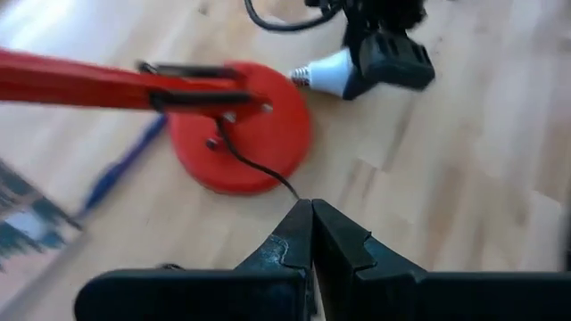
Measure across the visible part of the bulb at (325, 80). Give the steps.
True size: about 3.9 cm
Opposite edges: (318, 60), (331, 93)
Apparent size = sqrt((331 - 318)^2 + (93 - 60)^2) = 35 px
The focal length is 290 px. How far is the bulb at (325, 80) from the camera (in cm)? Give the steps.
Distance = focal length * true size / apparent size = 290 * 3.9 / 35 = 32.3 cm
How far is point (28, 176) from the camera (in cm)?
27.9
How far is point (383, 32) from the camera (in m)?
0.236
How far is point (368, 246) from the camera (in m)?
0.068
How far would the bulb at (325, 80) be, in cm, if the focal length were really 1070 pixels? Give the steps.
Distance = focal length * true size / apparent size = 1070 * 3.9 / 35 = 119.2 cm
